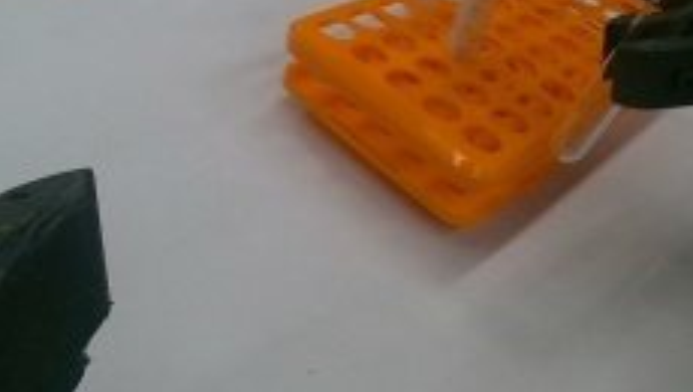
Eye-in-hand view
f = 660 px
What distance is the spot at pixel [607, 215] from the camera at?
Around 33.6cm
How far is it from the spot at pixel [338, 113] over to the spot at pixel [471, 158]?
Around 7.5cm
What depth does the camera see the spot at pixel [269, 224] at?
Around 28.1cm
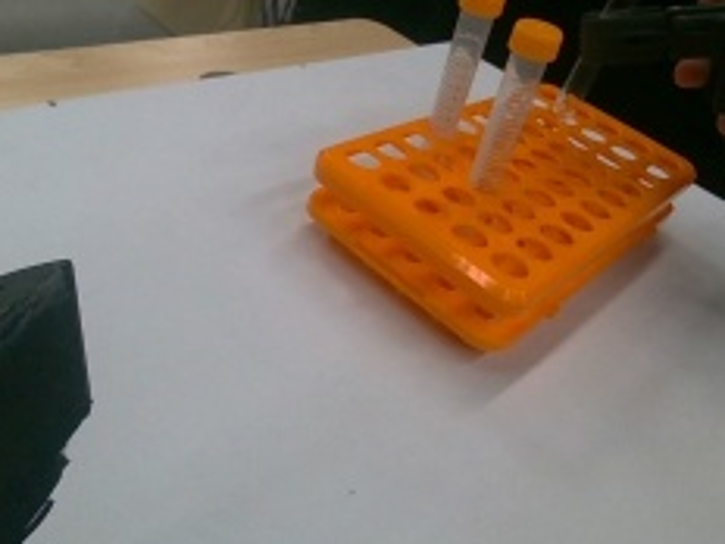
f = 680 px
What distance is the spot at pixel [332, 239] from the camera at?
Around 35.7cm
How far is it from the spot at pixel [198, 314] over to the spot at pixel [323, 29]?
Around 43.8cm
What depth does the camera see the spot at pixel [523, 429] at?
Around 29.1cm
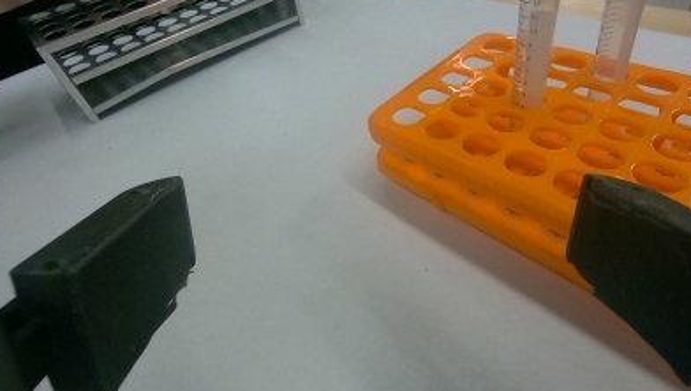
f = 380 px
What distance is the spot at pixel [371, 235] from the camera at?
Around 21.6cm
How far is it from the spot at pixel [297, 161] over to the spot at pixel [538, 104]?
Around 15.5cm
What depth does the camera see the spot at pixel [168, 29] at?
Around 36.5cm
